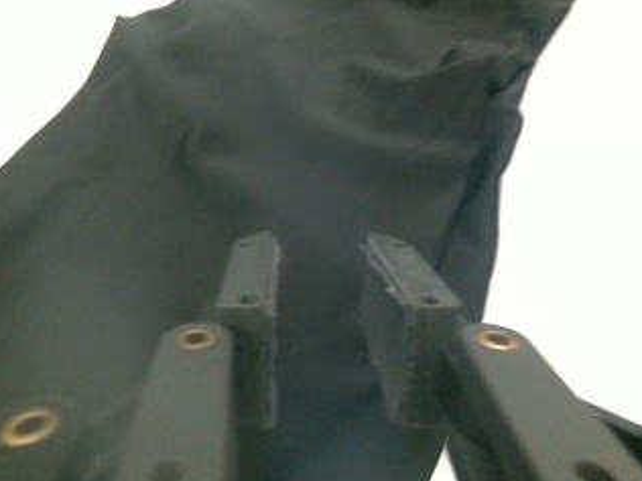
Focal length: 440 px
How far does the spot at pixel 222,189 lie from the point of view of this shot? 19 cm
How far does the spot at pixel 161,258 lie from the point of view of this shot? 17 cm
How far does the cloth at pixel 257,181 lie from the point of view of this shot? 19 cm
How far does the spot at pixel 458,197 lie from the point of view of this shot? 20 cm
How far does the spot at pixel 634,272 lie from the point of view of this shot? 18 cm
How far does the spot at pixel 515,110 lie from the point of view of this shot? 23 cm
